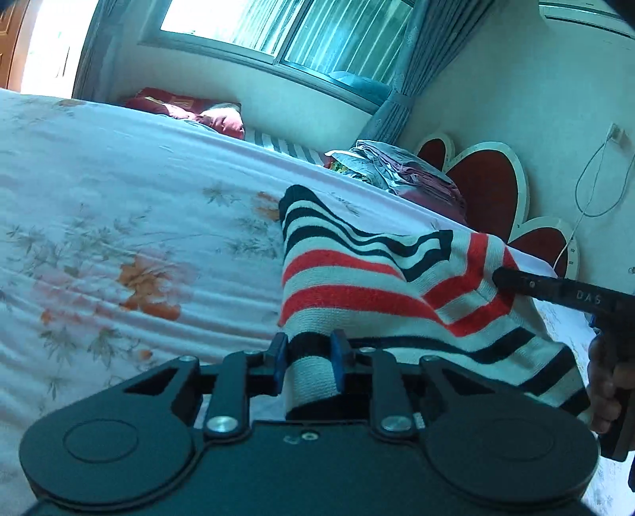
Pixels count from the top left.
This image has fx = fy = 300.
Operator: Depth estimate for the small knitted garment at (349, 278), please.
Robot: ~7.9in
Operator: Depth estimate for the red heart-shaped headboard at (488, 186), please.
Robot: ~52.5in
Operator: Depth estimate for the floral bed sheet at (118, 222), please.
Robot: ~8.4in
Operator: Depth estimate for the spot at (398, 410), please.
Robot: ~2.6in
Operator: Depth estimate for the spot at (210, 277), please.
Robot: ~8.6in
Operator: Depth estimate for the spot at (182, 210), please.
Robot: ~10.4in
